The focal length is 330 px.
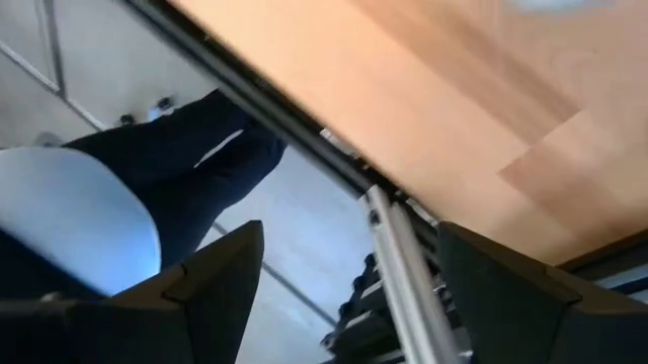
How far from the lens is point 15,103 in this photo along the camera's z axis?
7.844ft

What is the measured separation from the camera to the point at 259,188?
1557 mm

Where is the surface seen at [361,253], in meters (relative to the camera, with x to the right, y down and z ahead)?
(0.178, 0.330, 1.477)

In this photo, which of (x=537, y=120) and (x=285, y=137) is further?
(x=285, y=137)

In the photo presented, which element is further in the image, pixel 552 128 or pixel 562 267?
pixel 562 267

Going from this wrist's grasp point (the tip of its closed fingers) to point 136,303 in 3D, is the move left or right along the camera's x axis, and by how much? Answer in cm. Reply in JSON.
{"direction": "left", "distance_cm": 4.3}

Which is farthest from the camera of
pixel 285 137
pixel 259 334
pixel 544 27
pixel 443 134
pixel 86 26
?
pixel 259 334

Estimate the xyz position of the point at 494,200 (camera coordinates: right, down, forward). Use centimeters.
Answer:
(9.7, 1.2, 18.3)

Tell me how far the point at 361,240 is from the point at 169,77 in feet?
3.697

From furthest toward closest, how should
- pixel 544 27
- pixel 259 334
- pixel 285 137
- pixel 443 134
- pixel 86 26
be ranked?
1. pixel 259 334
2. pixel 86 26
3. pixel 285 137
4. pixel 443 134
5. pixel 544 27

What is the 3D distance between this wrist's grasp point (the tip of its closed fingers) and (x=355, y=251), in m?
1.417

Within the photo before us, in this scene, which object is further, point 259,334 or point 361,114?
point 259,334

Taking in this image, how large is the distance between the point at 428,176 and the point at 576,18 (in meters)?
0.098

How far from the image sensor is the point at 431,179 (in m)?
0.195

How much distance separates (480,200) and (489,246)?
0.375ft

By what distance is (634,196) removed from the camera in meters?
0.149

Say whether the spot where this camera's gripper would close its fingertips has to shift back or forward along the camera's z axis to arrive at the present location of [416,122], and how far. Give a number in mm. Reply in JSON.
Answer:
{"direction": "forward", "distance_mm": 71}

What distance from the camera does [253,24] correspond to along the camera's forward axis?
19.4 cm

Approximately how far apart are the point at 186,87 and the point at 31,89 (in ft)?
4.918

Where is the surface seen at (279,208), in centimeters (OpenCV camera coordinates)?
(-20.1, 13.7, 156.6)

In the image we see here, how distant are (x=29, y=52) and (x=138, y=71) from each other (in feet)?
3.087

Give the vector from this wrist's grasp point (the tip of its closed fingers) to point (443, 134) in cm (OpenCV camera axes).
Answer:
(5.5, -4.3, 6.7)

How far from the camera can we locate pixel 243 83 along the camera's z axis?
0.713 feet

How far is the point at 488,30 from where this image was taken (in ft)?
0.463

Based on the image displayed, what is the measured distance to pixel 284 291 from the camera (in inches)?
74.18

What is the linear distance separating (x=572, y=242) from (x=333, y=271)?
1520 millimetres

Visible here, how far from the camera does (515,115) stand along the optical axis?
15.4 centimetres
